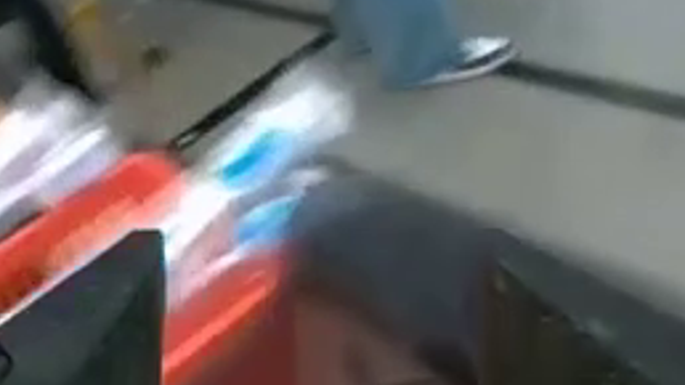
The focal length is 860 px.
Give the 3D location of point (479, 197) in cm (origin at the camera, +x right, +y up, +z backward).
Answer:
(25.0, -0.6, -167.9)

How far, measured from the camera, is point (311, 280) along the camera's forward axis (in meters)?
0.272

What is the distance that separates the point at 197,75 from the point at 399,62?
64.2 cm

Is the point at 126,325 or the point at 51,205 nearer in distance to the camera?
the point at 126,325

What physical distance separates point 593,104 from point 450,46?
32.8cm

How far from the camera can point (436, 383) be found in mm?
294

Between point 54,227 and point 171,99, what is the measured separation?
1.969m

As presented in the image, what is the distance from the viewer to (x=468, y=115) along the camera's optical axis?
188.2cm

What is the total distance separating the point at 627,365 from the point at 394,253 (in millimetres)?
192

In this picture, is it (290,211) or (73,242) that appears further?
(73,242)

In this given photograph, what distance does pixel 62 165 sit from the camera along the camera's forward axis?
12.73 inches

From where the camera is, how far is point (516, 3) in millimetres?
2169

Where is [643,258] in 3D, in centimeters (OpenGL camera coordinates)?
(47.7, -10.3, -147.5)

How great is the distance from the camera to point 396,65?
6.344ft

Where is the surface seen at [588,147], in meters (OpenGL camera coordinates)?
(0.460, 0.091, -1.715)

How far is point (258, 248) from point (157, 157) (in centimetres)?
8.9

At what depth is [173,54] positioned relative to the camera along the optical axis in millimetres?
2444

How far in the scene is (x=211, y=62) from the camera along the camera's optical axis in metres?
2.341

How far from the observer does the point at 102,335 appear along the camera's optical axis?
2.90 inches

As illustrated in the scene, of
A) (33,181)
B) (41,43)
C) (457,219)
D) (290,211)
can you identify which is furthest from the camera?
(41,43)

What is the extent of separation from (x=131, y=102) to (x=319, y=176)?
2.119 m

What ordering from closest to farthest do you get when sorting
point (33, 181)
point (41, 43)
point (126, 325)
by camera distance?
point (126, 325) < point (33, 181) < point (41, 43)

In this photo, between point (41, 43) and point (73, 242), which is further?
point (41, 43)
